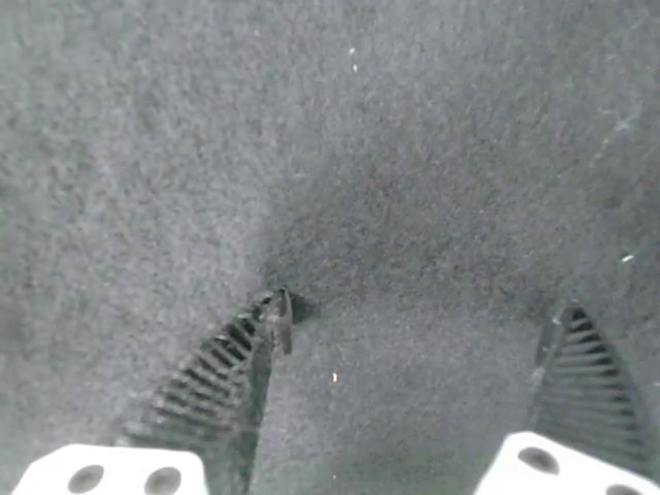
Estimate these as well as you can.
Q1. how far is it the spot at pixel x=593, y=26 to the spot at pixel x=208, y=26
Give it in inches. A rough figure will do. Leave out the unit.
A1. 3

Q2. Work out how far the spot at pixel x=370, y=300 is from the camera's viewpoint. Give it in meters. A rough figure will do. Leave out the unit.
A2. 0.12

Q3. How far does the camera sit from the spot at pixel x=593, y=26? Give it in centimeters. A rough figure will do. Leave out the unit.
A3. 10

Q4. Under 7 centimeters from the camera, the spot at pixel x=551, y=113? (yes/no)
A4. no

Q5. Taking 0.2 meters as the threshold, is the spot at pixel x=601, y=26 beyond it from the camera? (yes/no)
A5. no

